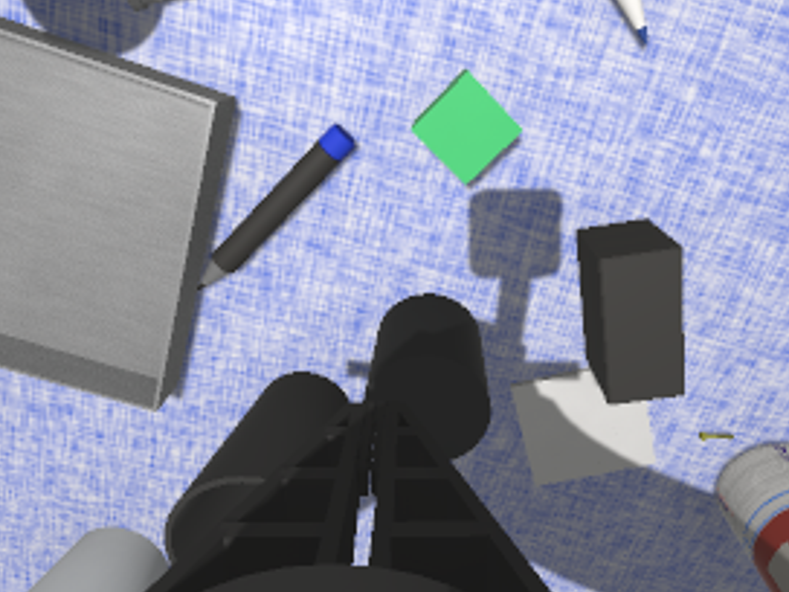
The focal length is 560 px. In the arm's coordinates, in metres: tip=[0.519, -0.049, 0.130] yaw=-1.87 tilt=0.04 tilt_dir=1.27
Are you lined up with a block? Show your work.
Block: at (465, 126)
Where the gripper would land: (408, 227)
Error right in the image: about 0.027 m
Error up in the image: about 0.056 m
Image right, in the arm's axes = (cos(yaw), sin(yaw)) = (cos(-1.87), sin(-1.87)) = (-0.295, -0.956)
Image up, in the arm's axes = (-sin(yaw), cos(yaw)) = (0.956, -0.295)
Move = error right * image right + error up * image up = 0.027 * (-0.295, -0.956) + 0.056 * (0.956, -0.295) = (0.046, -0.042) m
Target = tip + move = (0.519, -0.049) + (0.046, -0.042) = (0.565, -0.091) m
Distance to move = sqrt(0.046^2 + (-0.042)^2) = 0.062 m
Lined up (within 0.02 m)? 0.062 >= 0.02, so no
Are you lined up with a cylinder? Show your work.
Cylinder: at (433, 370)
Where the gripper would land: (408, 227)
Error right in the image: about 0.014 m
Error up in the image: about -0.045 m
Image right, in the arm's axes = (cos(yaw), sin(yaw)) = (cos(-1.87), sin(-1.87)) = (-0.295, -0.956)
Image up, in the arm's axes = (-sin(yaw), cos(yaw)) = (0.956, -0.295)
Move = error right * image right + error up * image up = 0.014 * (-0.295, -0.956) + (-0.045) * (0.956, -0.295) = (-0.047, 0.000) m
Target = tip + move = (0.519, -0.049) + (-0.047, 0.000) = (0.472, -0.049) m
Distance to move = sqrt((-0.047)^2 + 0.000^2) = 0.047 m
Lined up (within 0.02 m)? 0.047 >= 0.02, so no
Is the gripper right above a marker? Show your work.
Marker: at (279, 204)
Where the gripper would land: (408, 227)
Error right in the image: about -0.063 m
Error up in the image: about 0.016 m
Image right, in the arm's axes = (cos(yaw), sin(yaw)) = (cos(-1.87), sin(-1.87)) = (-0.295, -0.956)
Image up, in the arm's axes = (-sin(yaw), cos(yaw)) = (0.956, -0.295)
Move = error right * image right + error up * image up = -0.063 * (-0.295, -0.956) + 0.016 * (0.956, -0.295) = (0.034, 0.056) m
Target = tip + move = (0.519, -0.049) + (0.034, 0.056) = (0.553, 0.007) m
Distance to move = sqrt(0.034^2 + 0.056^2) = 0.066 m
Lined up (within 0.02 m)? 0.066 >= 0.02, so no
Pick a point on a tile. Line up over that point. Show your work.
Tile: at (578, 428)
Where the gripper would land: (408, 227)
Error right in the image: about 0.100 m
Error up in the image: about -0.122 m
Image right, in the arm's axes = (cos(yaw), sin(yaw)) = (cos(-1.87), sin(-1.87)) = (-0.295, -0.956)
Image up, in the arm's axes = (-sin(yaw), cos(yaw)) = (0.956, -0.295)
Move = error right * image right + error up * image up = 0.100 * (-0.295, -0.956) + (-0.122) * (0.956, -0.295) = (-0.146, -0.060) m
Target = tip + move = (0.519, -0.049) + (-0.146, -0.060) = (0.373, -0.109) m
Distance to move = sqrt((-0.146)^2 + (-0.060)^2) = 0.158 m
Already lined up (within 0.02 m)? 0.158 >= 0.02, so no
